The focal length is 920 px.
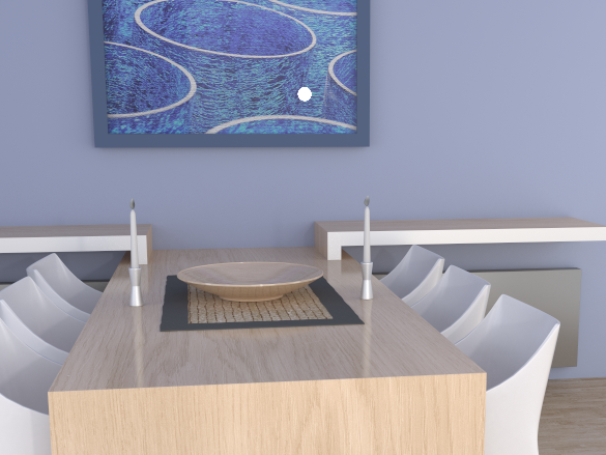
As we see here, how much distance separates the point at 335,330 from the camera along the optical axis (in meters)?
2.61

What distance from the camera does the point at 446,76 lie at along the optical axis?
442 cm

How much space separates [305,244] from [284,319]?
1694 millimetres

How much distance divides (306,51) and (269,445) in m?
2.53

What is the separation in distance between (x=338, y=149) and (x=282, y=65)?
1.54 feet

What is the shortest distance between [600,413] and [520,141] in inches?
53.6

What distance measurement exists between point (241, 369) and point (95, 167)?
2.32 meters

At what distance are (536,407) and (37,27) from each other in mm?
2895

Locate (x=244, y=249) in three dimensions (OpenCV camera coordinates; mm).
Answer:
(-272, 104, 4349)

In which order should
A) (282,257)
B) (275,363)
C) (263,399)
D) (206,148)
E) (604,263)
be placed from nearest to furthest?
(263,399)
(275,363)
(282,257)
(206,148)
(604,263)

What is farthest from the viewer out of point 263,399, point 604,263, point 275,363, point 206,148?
point 604,263

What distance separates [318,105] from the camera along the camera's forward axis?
430 centimetres

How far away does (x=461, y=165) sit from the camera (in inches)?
176

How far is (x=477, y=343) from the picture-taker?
276cm

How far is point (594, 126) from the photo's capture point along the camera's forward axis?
178 inches

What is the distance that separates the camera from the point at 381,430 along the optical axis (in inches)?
83.8

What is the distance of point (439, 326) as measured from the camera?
3334 millimetres

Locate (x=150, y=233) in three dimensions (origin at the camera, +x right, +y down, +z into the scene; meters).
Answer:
(-0.69, 0.03, 4.24)

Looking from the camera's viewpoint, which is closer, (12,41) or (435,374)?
(435,374)

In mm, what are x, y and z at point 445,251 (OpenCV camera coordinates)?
(706, 117, 4514)

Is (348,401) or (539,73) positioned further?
(539,73)

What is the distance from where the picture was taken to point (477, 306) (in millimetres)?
2911

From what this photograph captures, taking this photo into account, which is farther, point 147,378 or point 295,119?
point 295,119
